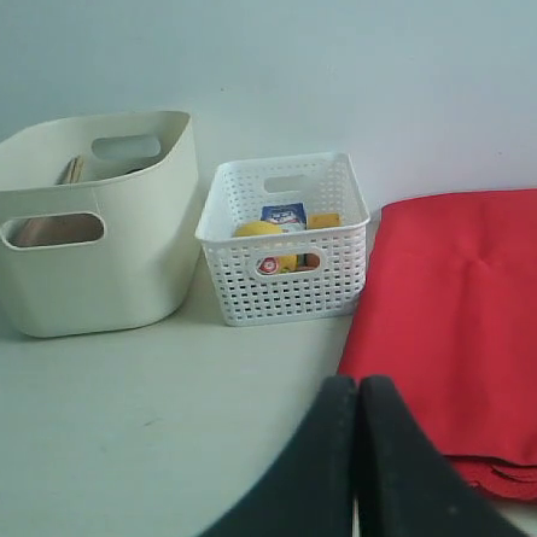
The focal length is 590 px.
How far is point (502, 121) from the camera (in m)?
0.642
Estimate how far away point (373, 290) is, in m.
0.523
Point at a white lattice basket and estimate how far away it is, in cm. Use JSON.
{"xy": [320, 181], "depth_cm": 67.1}
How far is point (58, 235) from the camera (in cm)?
50.4
